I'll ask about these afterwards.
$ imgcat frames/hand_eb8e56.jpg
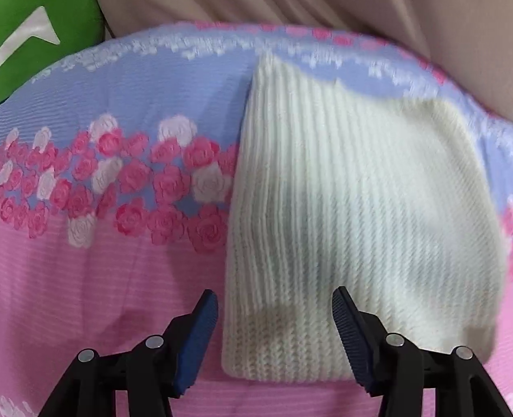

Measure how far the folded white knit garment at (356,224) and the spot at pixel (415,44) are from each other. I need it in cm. 40.3
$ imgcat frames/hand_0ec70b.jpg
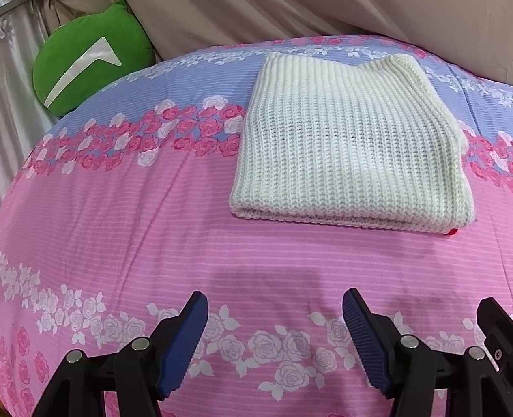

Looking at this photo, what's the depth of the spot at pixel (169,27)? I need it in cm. 45.9
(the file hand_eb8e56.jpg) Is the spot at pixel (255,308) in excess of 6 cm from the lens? Yes
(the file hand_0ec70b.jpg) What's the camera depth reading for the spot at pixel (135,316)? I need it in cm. 19.5
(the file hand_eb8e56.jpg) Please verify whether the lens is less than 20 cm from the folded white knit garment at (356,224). Yes
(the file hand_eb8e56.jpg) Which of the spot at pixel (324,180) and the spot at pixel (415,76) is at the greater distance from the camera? spot at pixel (415,76)
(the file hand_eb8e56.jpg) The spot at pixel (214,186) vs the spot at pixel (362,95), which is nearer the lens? spot at pixel (214,186)
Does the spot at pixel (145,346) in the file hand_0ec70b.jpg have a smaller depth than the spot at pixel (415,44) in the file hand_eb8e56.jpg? Yes
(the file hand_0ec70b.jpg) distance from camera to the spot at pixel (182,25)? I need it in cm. 46.0
